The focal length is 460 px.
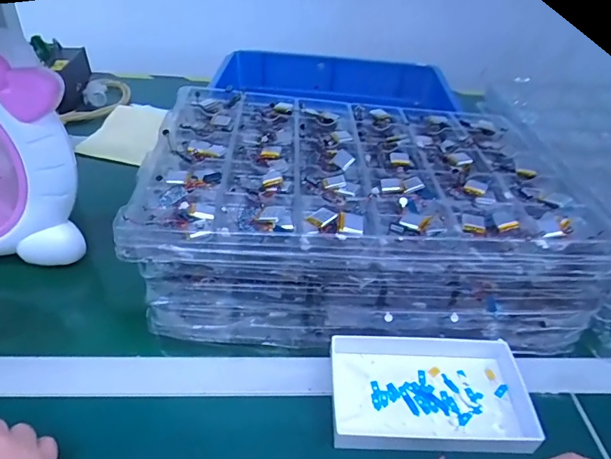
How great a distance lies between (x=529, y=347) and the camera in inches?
18.69

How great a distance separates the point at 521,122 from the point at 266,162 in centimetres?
44.1

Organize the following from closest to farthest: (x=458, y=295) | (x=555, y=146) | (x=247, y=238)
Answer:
(x=247, y=238), (x=458, y=295), (x=555, y=146)

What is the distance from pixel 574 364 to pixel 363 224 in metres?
0.274

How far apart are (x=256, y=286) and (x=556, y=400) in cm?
30.8

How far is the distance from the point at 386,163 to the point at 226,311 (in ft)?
0.781

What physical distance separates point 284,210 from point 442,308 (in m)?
0.180

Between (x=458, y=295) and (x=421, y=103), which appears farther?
(x=421, y=103)

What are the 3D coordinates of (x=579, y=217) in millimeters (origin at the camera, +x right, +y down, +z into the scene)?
(270, -11, 454)

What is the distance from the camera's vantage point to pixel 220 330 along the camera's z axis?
462 millimetres

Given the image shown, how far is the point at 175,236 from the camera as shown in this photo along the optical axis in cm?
39.5

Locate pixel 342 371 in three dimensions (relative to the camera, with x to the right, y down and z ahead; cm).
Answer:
(3.5, 13.4, 43.6)

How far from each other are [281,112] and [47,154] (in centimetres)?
27.3

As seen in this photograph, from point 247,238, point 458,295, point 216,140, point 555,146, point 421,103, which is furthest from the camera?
point 421,103

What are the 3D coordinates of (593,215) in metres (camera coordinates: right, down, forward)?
(0.283, -0.014, 0.454)

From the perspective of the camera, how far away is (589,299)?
44.6 centimetres

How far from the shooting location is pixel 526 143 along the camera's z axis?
57.3cm

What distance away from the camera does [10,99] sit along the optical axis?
0.433 meters

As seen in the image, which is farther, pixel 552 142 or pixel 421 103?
pixel 421 103

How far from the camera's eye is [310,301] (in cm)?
44.2

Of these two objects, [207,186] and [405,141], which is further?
[405,141]

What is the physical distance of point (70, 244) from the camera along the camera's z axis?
0.532 metres

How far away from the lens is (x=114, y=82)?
92.0 cm
